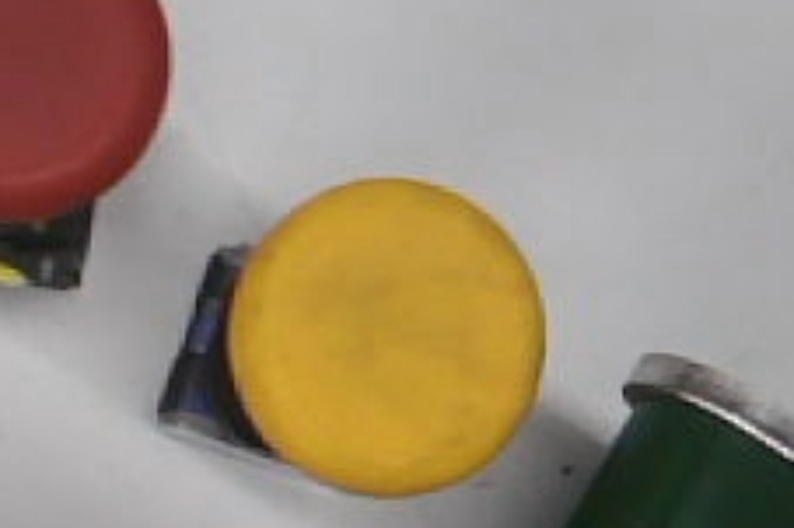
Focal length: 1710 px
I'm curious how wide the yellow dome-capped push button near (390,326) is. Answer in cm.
Roughly 3.8cm.

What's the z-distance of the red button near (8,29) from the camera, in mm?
I'd say 201mm.

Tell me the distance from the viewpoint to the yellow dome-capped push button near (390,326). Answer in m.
About 0.204m.

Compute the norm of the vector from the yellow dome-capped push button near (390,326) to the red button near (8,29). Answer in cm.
roughly 5.7cm

